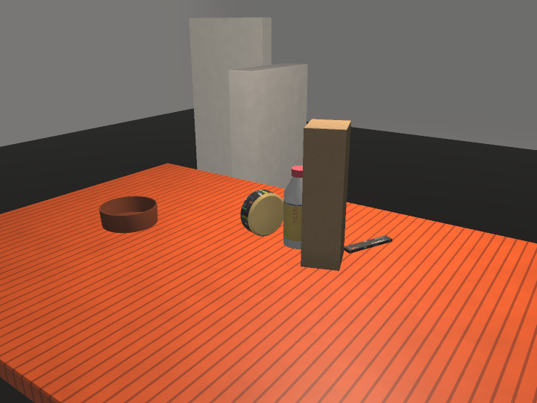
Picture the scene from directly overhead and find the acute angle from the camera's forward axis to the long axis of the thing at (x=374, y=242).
60 degrees
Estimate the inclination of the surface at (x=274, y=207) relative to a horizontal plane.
90 degrees
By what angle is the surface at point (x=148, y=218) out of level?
88 degrees
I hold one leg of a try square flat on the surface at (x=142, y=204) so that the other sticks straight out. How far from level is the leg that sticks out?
2 degrees
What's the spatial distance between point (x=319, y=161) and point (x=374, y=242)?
22.8 centimetres
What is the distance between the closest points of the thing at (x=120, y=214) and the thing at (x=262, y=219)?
18.3 centimetres
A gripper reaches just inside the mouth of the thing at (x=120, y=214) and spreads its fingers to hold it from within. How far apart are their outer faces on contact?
10.7 centimetres
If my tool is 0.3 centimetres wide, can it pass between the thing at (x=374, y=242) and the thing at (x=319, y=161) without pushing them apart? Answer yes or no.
Yes
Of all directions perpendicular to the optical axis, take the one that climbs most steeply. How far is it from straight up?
20 degrees
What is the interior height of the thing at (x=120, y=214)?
3.4 centimetres
